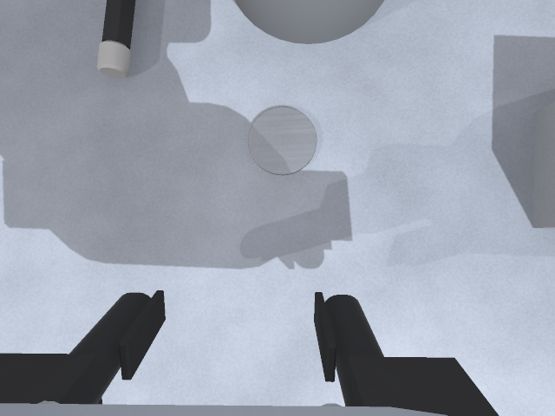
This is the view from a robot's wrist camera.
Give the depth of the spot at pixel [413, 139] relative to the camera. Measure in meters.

0.128

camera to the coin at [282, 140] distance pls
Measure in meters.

0.128

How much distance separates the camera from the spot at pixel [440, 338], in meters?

0.122

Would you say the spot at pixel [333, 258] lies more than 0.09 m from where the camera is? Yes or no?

Yes.

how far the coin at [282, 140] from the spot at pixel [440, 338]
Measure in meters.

0.087

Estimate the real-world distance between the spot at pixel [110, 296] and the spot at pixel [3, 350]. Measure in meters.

0.043

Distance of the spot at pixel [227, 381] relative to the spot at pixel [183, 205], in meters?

0.063

